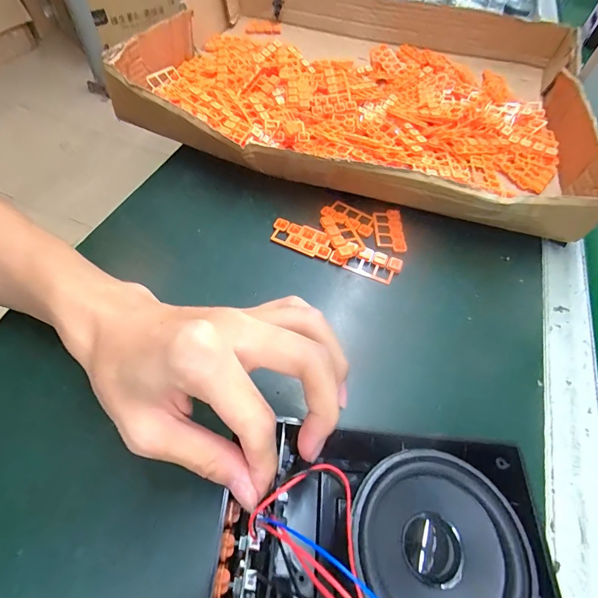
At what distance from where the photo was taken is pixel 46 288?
0.20 meters

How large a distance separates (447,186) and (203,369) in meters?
0.27

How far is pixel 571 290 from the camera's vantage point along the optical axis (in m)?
0.32

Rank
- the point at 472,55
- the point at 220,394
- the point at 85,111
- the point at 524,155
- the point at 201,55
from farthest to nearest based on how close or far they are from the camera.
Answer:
the point at 85,111
the point at 472,55
the point at 201,55
the point at 524,155
the point at 220,394

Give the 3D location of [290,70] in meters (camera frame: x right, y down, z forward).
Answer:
(-0.011, -0.288, 0.435)

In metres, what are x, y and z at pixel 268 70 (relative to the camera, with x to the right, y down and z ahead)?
(-0.038, -0.284, 0.429)

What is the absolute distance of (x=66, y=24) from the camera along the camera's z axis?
5.480 feet

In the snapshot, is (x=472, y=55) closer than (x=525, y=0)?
Yes

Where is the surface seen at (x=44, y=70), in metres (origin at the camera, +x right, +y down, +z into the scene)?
(-1.240, -1.114, 1.675)

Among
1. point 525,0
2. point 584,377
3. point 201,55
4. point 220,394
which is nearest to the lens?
point 220,394

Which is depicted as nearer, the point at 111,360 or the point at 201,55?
the point at 111,360

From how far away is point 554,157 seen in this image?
398mm

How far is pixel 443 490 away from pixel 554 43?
2.108 feet

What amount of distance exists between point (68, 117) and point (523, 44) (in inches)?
81.07

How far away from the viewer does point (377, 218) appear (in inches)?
13.62

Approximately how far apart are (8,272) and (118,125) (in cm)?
186.7

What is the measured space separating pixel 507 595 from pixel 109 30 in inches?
93.61

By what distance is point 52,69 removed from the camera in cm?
168.2

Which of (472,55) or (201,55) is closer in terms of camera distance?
(201,55)

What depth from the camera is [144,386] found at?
0.476 ft

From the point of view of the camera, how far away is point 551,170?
39.0 cm

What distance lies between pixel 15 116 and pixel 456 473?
239.2cm

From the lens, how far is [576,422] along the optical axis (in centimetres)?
24.9
